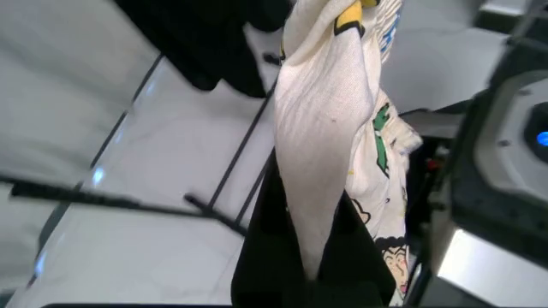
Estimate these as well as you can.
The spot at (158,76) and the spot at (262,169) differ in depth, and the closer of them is the spot at (262,169).
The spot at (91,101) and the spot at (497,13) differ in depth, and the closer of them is the spot at (497,13).
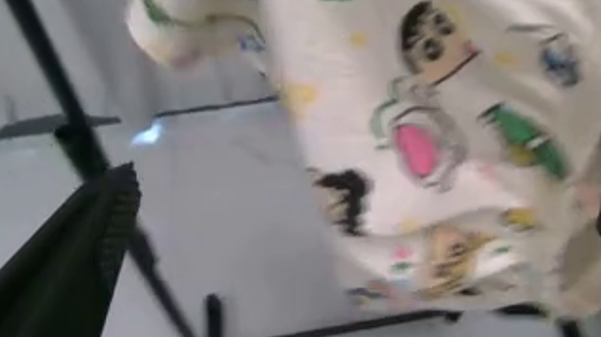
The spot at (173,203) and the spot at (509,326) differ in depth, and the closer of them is the spot at (509,326).
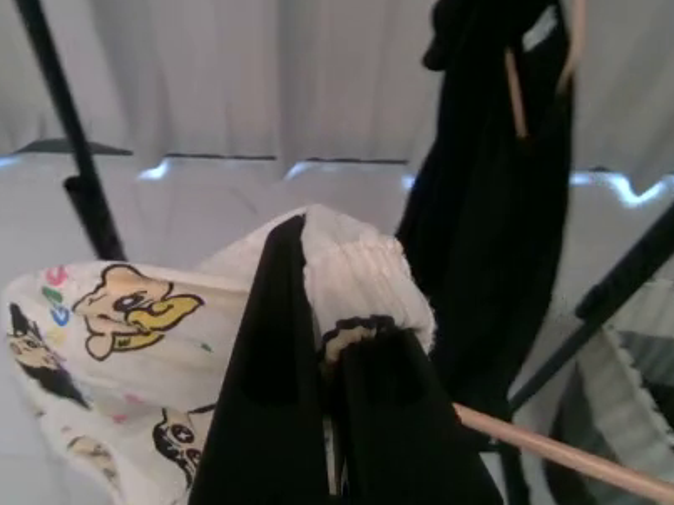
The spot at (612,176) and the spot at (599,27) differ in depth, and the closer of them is the spot at (599,27).
